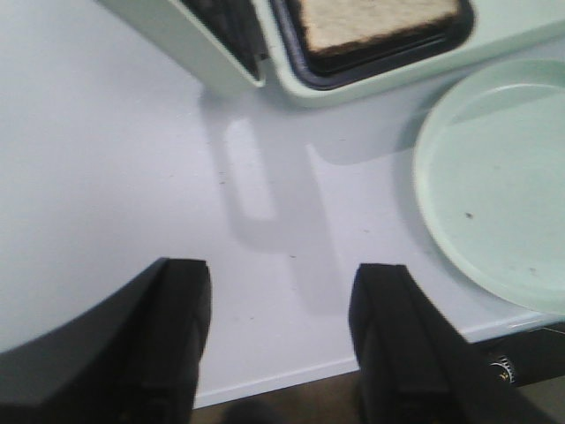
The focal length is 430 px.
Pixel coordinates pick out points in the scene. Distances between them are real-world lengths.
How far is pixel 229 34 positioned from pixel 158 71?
177 mm

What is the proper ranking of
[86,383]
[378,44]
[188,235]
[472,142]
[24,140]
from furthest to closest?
[24,140], [188,235], [472,142], [378,44], [86,383]

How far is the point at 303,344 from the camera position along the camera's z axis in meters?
0.34

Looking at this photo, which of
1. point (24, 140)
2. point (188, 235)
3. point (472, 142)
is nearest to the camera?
point (472, 142)

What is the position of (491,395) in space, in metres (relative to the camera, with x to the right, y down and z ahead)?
(0.034, 0.033, 0.072)

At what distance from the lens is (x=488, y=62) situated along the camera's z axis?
1.162 ft

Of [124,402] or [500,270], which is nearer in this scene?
[124,402]

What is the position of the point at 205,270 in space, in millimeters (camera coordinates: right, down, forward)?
(-20, 20, 114)

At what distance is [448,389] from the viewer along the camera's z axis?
0.07m

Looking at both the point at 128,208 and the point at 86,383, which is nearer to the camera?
the point at 86,383

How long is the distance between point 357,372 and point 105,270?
8.94 inches

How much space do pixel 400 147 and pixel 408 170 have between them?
0.02 metres

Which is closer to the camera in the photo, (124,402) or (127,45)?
(124,402)

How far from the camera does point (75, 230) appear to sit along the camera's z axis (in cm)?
39.2

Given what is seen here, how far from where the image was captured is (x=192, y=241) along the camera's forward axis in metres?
0.37

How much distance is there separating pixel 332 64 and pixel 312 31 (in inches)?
1.12

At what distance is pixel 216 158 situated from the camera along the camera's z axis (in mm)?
384

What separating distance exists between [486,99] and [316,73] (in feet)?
0.46

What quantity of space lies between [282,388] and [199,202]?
0.542 feet

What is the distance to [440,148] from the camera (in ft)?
1.14

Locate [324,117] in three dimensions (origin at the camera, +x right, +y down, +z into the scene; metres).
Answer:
(0.036, -0.066, 0.376)

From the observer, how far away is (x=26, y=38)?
442 millimetres

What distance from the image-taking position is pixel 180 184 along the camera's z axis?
1.262 feet
